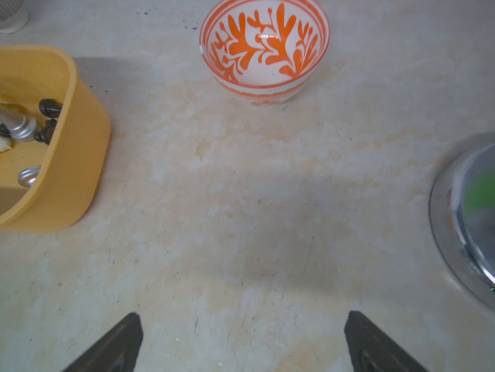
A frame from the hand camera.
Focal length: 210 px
Q1. How do I get my jaws over to the orange-and-white patterned bowl at pixel <264, 47>? Need all three directions. (in cm)
A1. 1.9 centimeters right, then 12.0 centimeters up, then 21.0 centimeters forward

